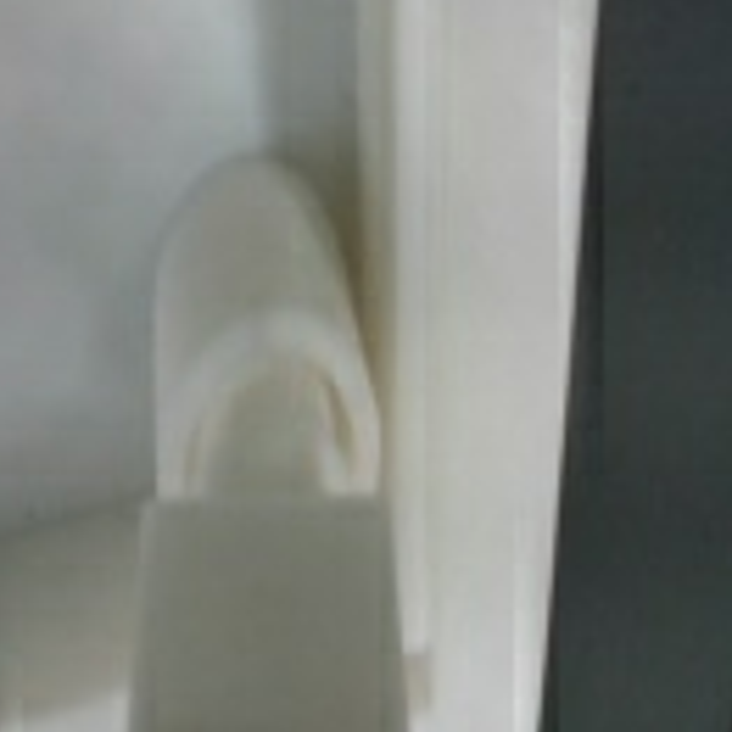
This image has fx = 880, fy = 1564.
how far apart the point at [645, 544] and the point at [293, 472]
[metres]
roughly 0.105 m
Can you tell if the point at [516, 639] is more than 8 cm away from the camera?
Yes
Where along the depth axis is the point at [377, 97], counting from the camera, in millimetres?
Maybe 126 mm.
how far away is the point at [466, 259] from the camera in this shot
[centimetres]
About 12.5 cm.
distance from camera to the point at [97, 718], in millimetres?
Its depth is about 141 mm.
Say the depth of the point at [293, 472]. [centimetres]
It's roughly 11.9 cm from the lens.
